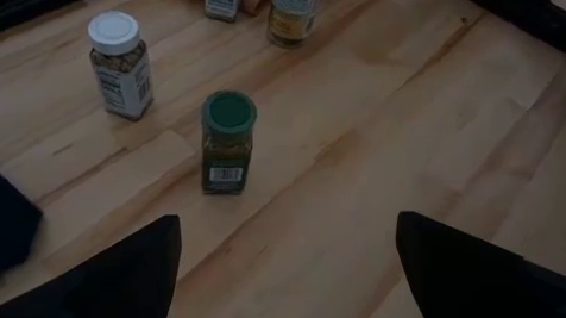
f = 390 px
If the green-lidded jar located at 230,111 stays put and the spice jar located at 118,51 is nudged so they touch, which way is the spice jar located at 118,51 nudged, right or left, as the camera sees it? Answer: right
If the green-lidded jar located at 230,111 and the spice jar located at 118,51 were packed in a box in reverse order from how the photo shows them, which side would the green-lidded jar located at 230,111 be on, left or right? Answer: left
